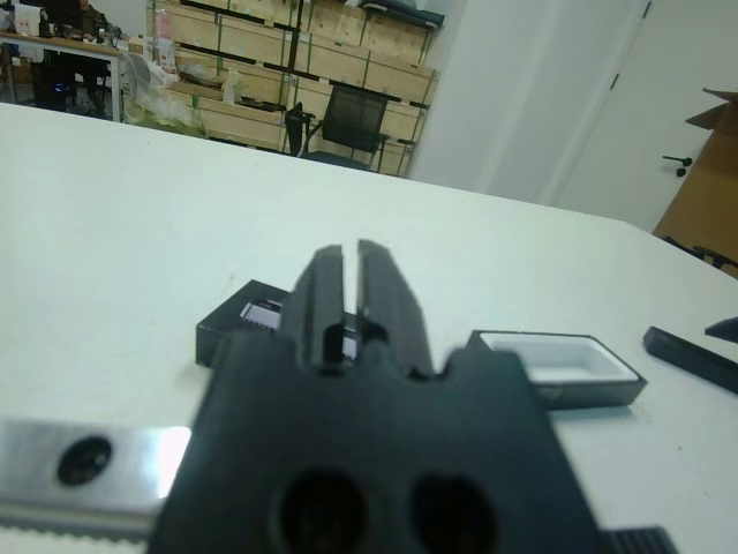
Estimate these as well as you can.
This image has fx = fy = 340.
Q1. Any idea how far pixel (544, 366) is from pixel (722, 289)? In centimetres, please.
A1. approx. 56.0 cm

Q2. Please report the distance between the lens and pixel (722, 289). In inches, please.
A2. approx. 21.0 in

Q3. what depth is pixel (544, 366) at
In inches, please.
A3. approx. 9.2 in

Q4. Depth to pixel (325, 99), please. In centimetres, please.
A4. approx. 257.0 cm

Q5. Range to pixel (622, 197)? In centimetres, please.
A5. approx. 223.8 cm

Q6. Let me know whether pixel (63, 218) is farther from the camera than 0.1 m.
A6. yes

